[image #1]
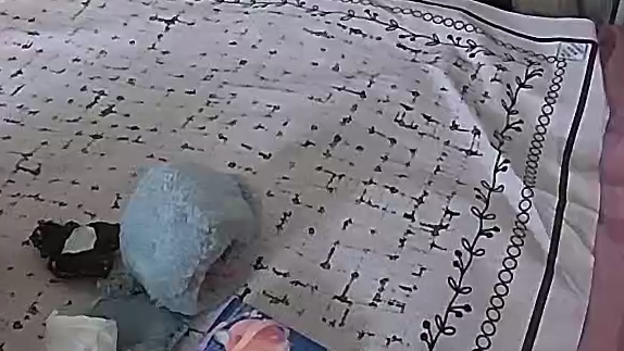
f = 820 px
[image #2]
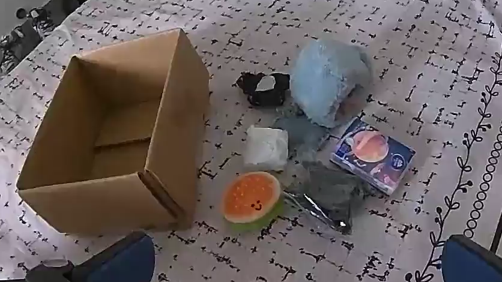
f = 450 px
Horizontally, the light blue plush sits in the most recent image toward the right.
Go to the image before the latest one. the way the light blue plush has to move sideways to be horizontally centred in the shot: right.
